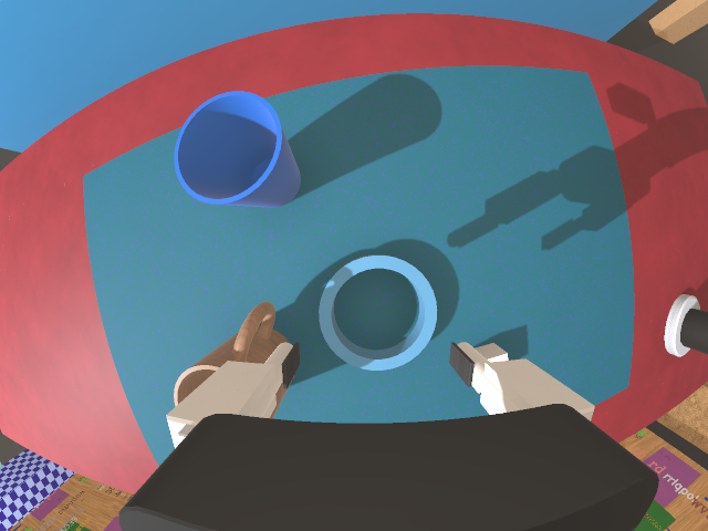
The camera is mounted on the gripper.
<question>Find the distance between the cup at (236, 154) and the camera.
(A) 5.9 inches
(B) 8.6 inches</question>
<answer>(B)</answer>
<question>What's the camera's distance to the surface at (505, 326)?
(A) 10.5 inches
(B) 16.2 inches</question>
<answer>(A)</answer>
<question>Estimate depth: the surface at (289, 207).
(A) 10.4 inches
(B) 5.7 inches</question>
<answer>(A)</answer>
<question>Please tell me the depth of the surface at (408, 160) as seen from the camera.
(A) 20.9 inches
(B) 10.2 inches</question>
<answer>(B)</answer>
